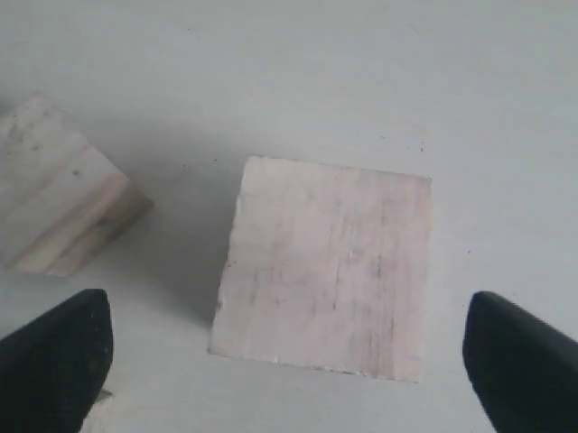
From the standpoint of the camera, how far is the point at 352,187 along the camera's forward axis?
0.181 metres

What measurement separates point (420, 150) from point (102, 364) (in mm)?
220

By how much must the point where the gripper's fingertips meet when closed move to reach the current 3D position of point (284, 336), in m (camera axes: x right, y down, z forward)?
(-0.003, 0.018, 0.045)

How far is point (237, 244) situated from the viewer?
0.174 meters

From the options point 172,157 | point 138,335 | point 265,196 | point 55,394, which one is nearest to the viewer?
point 55,394

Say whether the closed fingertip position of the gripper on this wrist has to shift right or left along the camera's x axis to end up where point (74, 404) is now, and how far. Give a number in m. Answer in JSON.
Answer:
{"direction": "left", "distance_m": 0.050}

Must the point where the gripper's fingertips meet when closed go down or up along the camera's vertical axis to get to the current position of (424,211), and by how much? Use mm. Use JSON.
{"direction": "up", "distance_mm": 28}

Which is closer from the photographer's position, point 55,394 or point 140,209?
point 55,394

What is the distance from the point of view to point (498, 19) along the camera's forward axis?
30.4cm

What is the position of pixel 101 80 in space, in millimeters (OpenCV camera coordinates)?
(-118, -75, 285)

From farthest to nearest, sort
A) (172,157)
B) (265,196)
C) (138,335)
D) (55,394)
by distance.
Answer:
1. (172,157)
2. (138,335)
3. (265,196)
4. (55,394)

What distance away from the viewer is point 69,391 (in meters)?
0.099

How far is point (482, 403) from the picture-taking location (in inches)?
4.41

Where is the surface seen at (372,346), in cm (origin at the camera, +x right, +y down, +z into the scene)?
(3.1, 5.5, 16.5)

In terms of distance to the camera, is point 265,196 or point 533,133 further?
point 533,133

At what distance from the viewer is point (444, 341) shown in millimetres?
246

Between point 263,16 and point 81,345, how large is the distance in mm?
252

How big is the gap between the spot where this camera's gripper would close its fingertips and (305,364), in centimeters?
5.1

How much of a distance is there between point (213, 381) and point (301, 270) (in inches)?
4.22

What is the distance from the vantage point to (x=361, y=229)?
0.176m

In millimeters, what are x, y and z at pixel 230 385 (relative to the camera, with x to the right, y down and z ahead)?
(-30, 100, 239)

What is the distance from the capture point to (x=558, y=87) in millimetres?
290

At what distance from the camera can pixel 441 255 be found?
0.850ft

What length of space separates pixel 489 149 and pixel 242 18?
0.180m

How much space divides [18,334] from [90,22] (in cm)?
26.1

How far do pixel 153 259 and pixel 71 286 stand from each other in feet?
0.154
